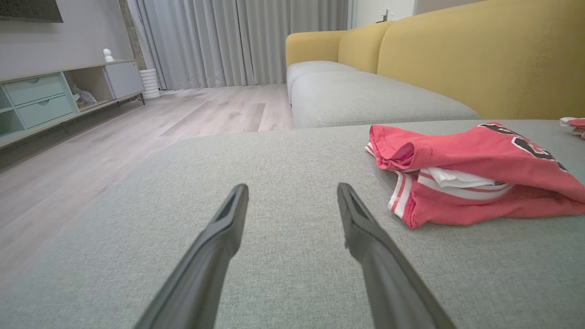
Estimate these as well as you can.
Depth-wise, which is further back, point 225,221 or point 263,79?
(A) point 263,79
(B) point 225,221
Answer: (A)
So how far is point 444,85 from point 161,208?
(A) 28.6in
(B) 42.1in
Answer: (B)
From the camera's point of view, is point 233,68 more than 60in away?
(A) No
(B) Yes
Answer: (B)
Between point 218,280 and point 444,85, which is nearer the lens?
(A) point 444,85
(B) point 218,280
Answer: (B)
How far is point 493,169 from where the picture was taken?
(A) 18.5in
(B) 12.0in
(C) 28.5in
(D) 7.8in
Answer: (D)
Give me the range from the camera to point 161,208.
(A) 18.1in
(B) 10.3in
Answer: (B)
